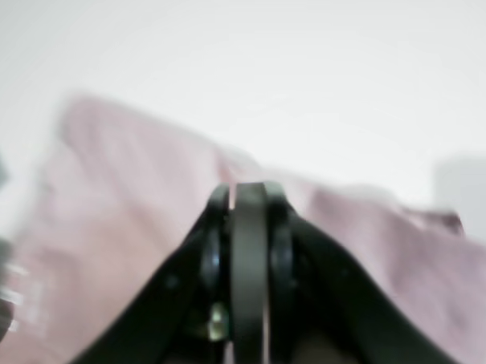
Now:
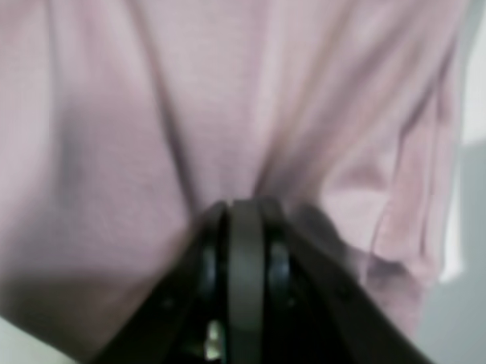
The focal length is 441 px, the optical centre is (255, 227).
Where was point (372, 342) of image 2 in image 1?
on the gripper
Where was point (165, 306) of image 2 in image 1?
on the gripper
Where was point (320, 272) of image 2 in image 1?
on the gripper
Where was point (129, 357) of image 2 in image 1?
on the gripper
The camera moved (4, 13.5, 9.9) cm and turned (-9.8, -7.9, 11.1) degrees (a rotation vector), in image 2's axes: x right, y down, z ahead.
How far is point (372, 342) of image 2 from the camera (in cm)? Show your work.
In image 1: it moves with the camera, so can't triangulate
Estimated depth: about 6.8 cm
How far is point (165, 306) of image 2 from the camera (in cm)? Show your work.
In image 1: it moves with the camera, so can't triangulate
Estimated depth: about 7.8 cm
